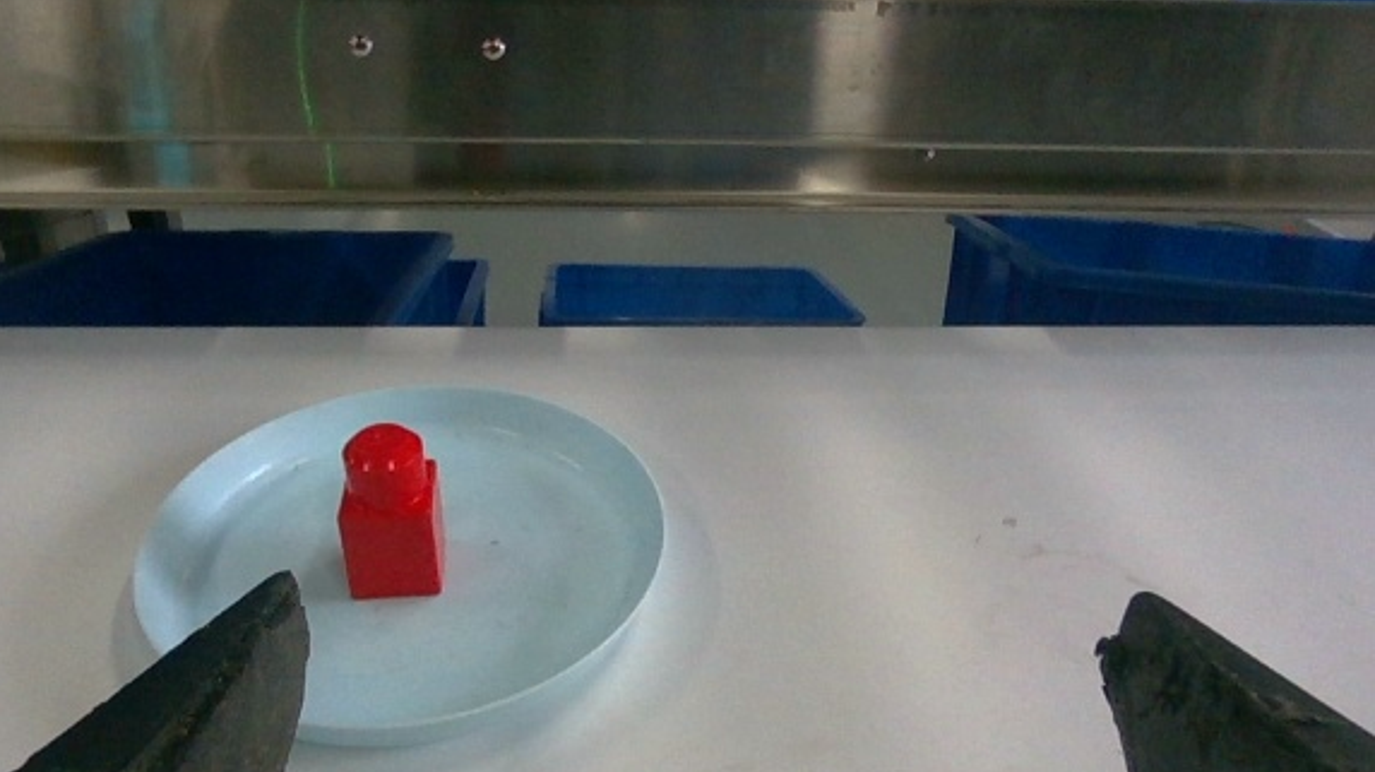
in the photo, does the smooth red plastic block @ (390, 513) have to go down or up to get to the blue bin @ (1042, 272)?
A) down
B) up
B)
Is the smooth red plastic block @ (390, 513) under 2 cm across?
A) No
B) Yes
A)
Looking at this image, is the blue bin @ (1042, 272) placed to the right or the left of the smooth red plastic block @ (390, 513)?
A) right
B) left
A)
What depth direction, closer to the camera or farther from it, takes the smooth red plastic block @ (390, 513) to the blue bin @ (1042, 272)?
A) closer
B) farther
B)
